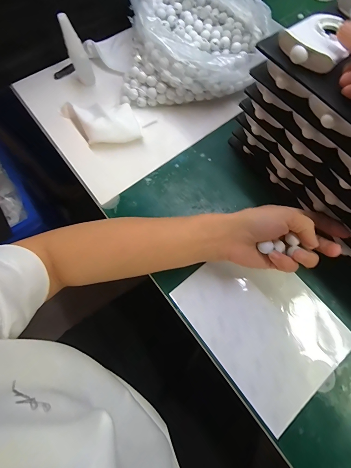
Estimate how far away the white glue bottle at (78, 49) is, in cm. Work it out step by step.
Edge pixels: (60, 12), (91, 85)
True span ≈ 12.2 cm
Span in the image = √((91 − 60)² + (85 − 12)²) = 79 px
Focal length ≈ 270 px
Distance = focal length × true span ÷ span in the image = 270 × 12.2 ÷ 79 = 41.7 cm
